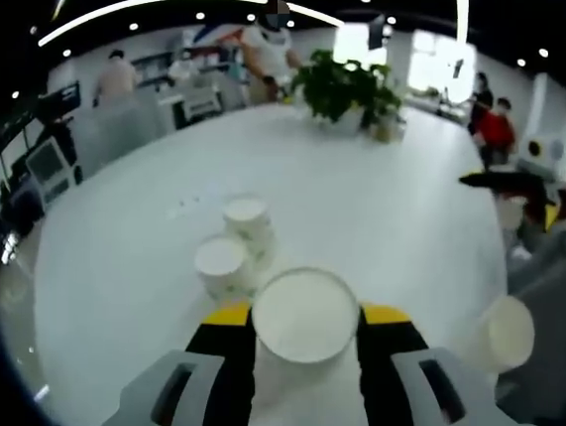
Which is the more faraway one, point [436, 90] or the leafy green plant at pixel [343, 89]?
The farther one is point [436, 90].

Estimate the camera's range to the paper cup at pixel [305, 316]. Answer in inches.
I'd estimate 3.6 in.

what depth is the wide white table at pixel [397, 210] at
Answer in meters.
I'd estimate 0.361 m.

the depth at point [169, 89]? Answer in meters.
Roughly 3.086 m from the viewpoint.

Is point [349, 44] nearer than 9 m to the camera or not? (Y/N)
Y

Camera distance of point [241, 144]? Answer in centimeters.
Its depth is about 62.9 cm.

